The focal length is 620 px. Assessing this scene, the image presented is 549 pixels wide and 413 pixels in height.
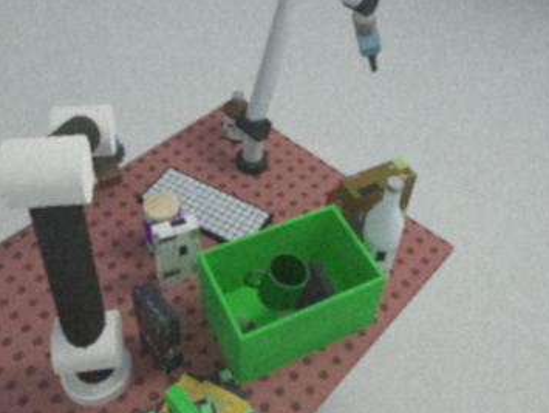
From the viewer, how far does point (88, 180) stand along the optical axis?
88.0cm

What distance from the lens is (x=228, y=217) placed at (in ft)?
4.747

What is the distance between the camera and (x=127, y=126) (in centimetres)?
285.0

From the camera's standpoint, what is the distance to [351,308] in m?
1.198

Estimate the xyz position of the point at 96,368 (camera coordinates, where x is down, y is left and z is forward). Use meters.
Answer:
(0.277, 0.305, 1.102)

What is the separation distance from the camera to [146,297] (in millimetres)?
1110

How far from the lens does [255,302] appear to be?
132.1 centimetres

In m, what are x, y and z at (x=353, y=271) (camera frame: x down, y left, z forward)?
(0.133, -0.163, 1.284)

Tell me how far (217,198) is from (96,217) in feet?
0.919

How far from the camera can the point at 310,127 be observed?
2909mm

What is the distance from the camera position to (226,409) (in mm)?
1138

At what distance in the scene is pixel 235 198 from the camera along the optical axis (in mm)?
1485

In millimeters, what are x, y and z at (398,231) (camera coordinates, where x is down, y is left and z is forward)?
(49, -245, 1222)
